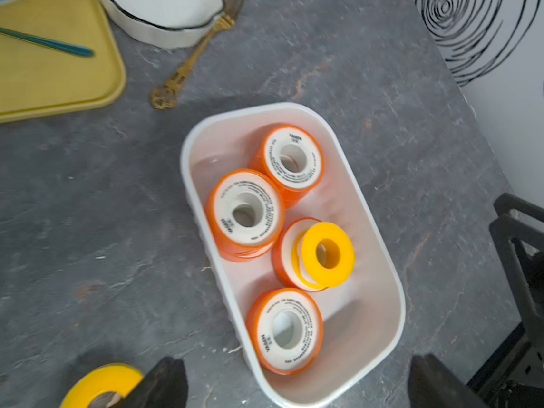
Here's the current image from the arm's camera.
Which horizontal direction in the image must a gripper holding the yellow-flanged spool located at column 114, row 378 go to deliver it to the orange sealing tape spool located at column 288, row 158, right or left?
Right.
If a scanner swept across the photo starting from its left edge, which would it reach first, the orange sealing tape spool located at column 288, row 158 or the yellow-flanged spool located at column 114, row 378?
The yellow-flanged spool.
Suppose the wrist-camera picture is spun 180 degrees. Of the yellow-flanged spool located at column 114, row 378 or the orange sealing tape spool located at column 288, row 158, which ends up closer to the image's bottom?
The orange sealing tape spool.
